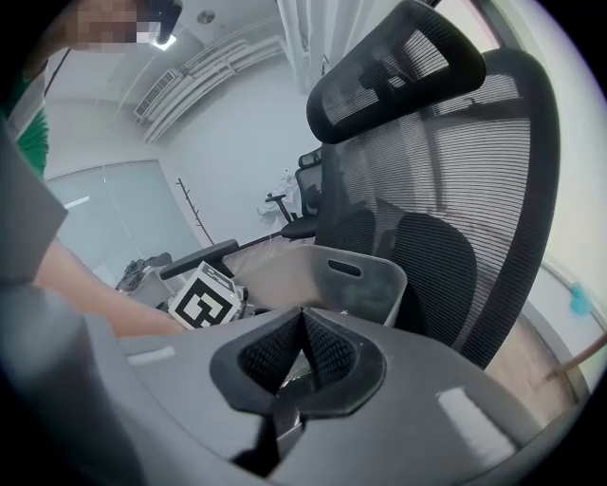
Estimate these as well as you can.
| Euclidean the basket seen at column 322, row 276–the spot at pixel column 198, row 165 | 2748 millimeters |
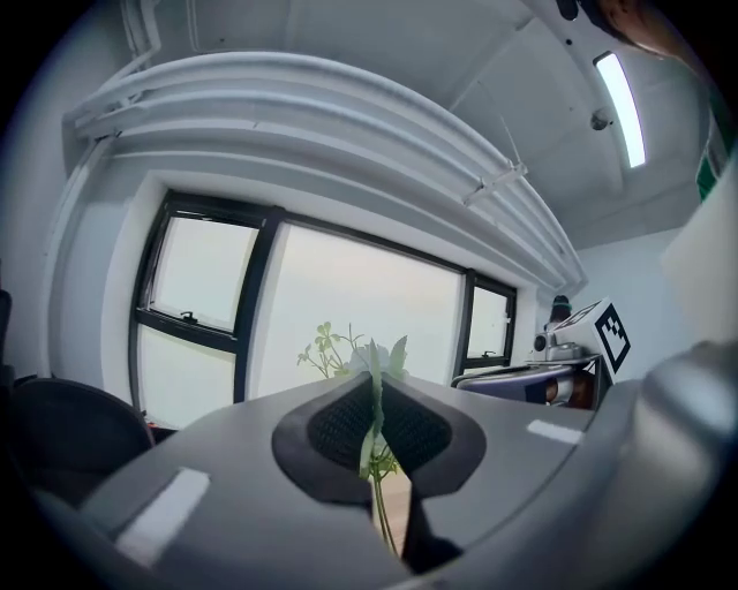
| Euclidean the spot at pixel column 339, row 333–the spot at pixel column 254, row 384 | 658 millimeters |
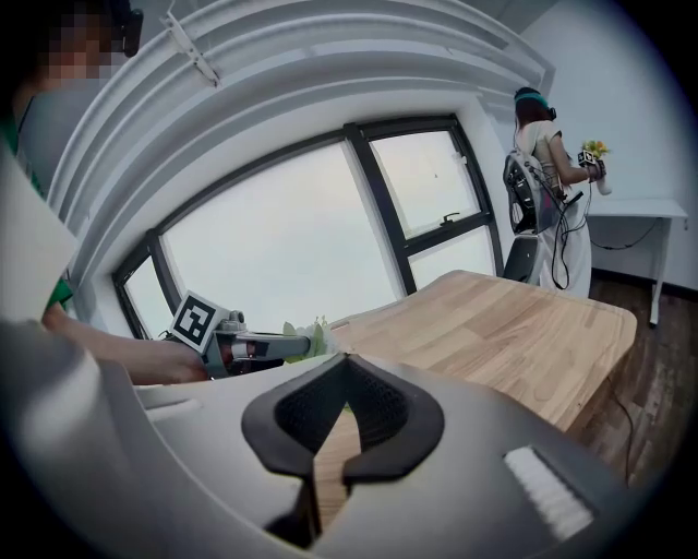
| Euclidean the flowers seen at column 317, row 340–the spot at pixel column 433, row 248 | 1121 millimeters |
